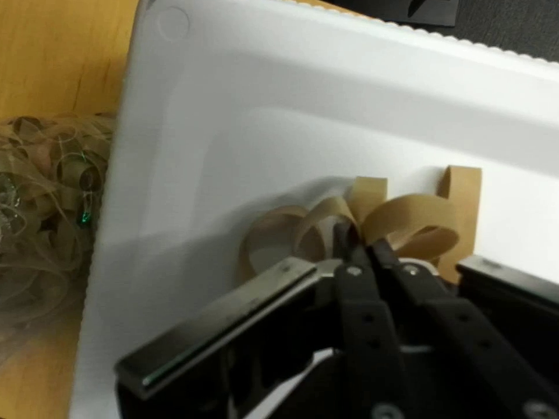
The direct distance between the surface at (388, 181) and the surface at (379, 231) works out to 0.04 meters.
From the lens, the surface at (379, 231) is about 0.16 meters away.
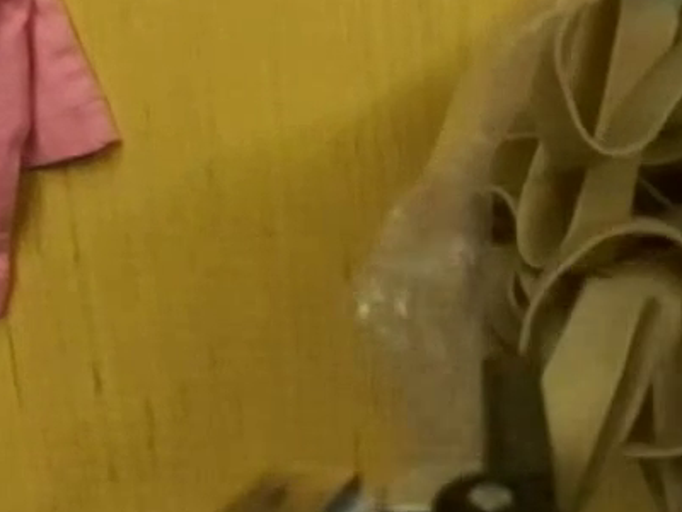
The direct distance between the surface at (246, 33) and the surface at (548, 41) works out to 0.19 meters.
From the lens, the surface at (312, 214) is about 0.42 meters away.
